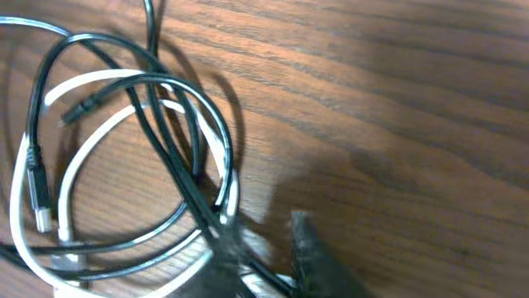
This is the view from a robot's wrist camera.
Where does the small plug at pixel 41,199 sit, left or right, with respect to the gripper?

From the hand's current position, the small plug at pixel 41,199 is to the left.

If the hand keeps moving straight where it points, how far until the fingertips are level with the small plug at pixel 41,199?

Along where the gripper points, the separation between its tips and the small plug at pixel 41,199 is 4.3 cm.

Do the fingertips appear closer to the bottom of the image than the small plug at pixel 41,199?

Yes.

